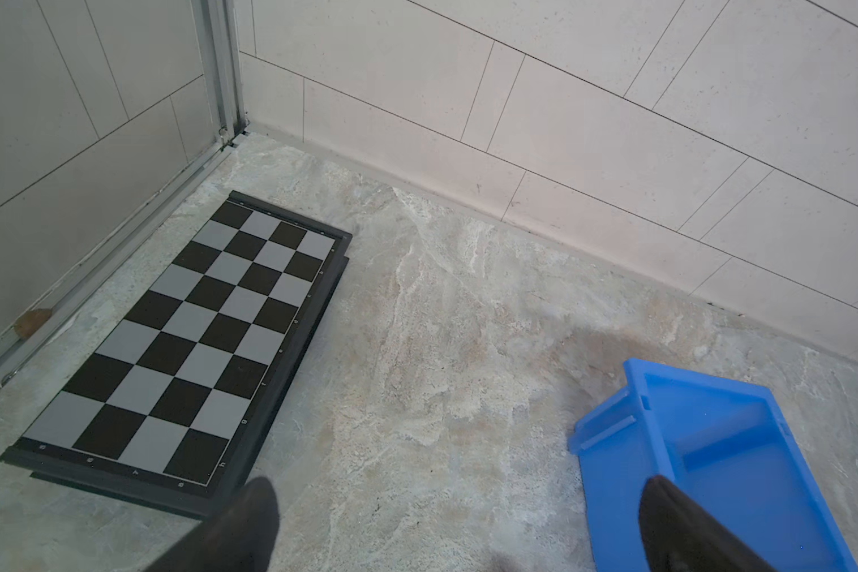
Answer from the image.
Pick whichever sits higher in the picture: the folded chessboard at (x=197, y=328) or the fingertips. The folded chessboard at (x=197, y=328).
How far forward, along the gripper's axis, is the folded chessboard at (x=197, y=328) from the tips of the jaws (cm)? 17.2cm.
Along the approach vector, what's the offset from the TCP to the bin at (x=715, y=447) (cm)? 19.5cm.
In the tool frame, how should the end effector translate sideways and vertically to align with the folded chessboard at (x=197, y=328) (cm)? 19.9cm left, 7.9cm down.
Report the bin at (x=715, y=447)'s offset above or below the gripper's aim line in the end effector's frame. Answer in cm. 22.9cm down.
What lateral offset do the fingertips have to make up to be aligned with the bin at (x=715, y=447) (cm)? 24.6cm right.
